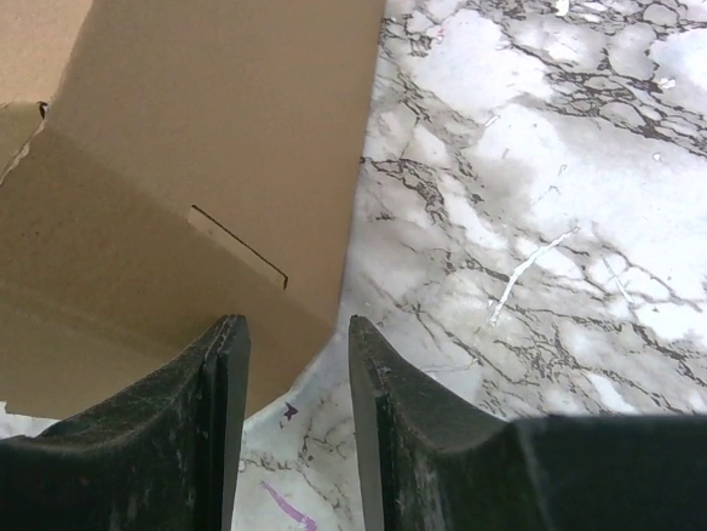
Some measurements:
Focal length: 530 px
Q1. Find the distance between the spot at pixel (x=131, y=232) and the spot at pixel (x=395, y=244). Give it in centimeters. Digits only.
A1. 11.4

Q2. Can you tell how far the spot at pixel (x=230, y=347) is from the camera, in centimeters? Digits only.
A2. 11.9

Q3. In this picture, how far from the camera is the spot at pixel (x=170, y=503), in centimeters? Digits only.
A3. 7.4

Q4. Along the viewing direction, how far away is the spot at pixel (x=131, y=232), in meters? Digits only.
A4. 0.113

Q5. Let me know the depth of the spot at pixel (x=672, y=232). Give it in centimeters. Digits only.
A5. 17.3

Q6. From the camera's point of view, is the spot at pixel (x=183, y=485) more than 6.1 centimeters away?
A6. yep

